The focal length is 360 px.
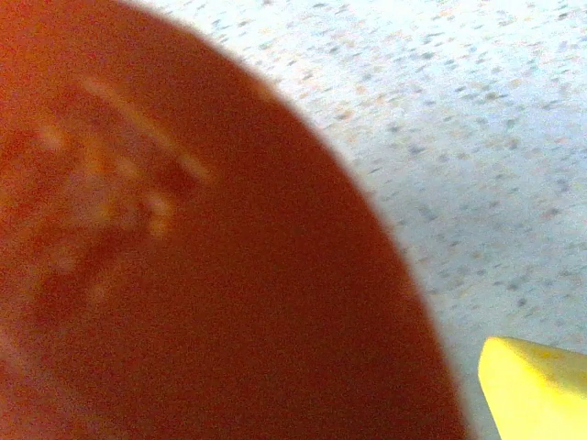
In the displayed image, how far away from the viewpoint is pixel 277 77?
13.9cm

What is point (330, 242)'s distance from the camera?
12.2 cm

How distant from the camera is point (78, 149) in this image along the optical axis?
129 mm

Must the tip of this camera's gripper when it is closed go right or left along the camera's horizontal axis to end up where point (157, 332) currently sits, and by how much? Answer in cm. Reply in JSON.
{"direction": "left", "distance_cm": 4.5}

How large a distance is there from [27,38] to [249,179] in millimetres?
107

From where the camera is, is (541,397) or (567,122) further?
(567,122)

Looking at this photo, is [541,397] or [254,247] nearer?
[541,397]

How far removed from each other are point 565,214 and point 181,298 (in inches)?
5.34

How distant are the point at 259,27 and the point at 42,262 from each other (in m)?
0.119

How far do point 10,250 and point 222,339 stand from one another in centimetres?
7.8

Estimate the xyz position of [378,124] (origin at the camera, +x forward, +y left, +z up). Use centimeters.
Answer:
(13.4, -3.1, 3.7)

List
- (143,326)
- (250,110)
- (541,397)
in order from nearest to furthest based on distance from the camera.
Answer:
(541,397)
(143,326)
(250,110)

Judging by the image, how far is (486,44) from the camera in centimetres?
14.2

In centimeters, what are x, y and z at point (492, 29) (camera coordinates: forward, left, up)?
(14.4, -8.0, 7.8)

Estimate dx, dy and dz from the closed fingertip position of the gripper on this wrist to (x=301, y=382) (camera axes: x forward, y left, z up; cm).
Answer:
(1.8, -0.1, -1.5)

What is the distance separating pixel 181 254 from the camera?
0.120 metres

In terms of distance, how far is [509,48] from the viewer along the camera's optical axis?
0.465 ft

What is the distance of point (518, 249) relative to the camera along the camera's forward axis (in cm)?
12.2

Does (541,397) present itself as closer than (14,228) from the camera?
Yes

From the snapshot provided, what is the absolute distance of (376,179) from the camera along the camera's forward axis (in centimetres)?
12.9

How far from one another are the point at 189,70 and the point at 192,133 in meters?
0.028

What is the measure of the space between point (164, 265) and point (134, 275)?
0.034 ft

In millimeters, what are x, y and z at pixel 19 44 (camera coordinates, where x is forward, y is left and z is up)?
(139, 108, 70)

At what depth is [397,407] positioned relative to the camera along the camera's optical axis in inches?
4.31

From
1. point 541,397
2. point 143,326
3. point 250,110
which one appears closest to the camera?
point 541,397

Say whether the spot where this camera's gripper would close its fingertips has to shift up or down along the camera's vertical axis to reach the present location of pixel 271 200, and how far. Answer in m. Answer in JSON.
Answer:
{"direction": "up", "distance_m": 0.043}

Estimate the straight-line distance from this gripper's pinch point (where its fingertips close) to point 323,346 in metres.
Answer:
0.023
